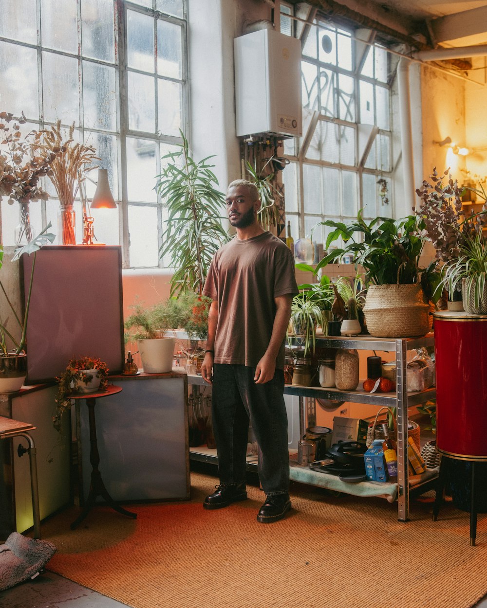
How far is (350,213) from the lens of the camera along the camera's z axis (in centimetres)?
707

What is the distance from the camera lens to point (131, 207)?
4.83 metres

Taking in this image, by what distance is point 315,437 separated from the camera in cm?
379

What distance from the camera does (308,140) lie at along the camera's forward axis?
20.9 feet

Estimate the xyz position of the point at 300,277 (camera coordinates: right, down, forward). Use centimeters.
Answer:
(51, -24, 563)

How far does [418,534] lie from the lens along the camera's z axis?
120 inches

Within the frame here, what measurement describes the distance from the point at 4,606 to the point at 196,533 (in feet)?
3.18

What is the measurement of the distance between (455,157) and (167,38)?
4431 millimetres

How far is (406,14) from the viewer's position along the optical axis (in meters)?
7.20

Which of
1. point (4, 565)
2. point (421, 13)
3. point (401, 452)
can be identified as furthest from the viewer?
point (421, 13)

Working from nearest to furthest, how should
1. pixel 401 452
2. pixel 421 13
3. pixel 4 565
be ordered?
pixel 4 565
pixel 401 452
pixel 421 13

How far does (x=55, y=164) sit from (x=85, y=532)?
194cm

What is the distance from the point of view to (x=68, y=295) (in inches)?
135

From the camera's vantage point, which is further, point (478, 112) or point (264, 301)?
point (478, 112)

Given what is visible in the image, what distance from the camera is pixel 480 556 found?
2783 mm

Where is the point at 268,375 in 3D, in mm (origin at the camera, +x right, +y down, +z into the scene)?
(126, 359, 3195)

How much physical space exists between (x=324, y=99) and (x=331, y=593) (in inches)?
209

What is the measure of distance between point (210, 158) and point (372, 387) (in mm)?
2414

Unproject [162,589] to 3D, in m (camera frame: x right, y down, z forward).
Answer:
(-0.33, 1.15, 2.55)

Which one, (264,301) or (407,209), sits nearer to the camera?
(264,301)

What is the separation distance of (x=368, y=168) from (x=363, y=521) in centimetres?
491

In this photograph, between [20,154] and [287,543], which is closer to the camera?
[287,543]

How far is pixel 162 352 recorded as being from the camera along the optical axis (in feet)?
11.9
